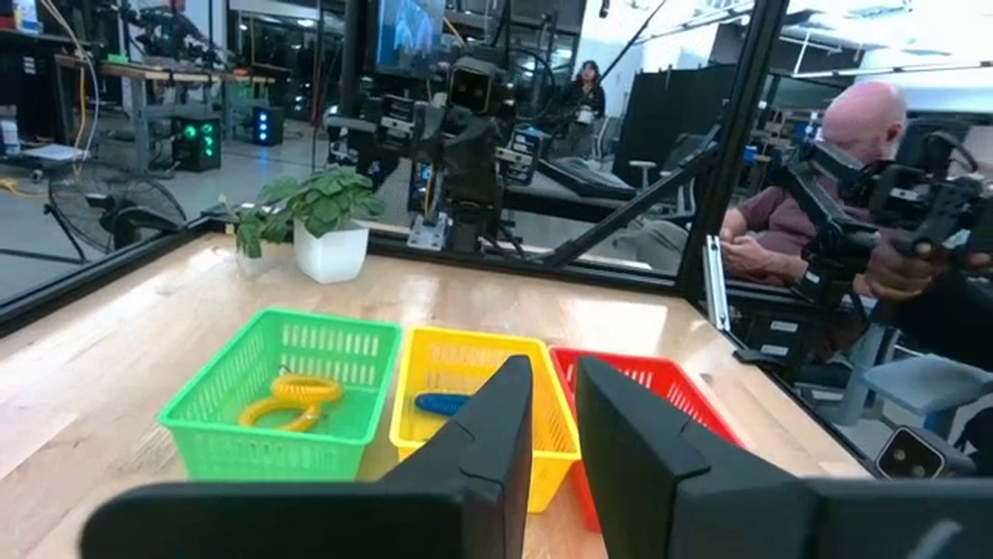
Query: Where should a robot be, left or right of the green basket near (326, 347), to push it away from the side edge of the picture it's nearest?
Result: left
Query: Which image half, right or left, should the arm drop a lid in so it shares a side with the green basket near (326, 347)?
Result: left
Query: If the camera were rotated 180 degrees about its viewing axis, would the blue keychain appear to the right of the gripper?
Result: yes
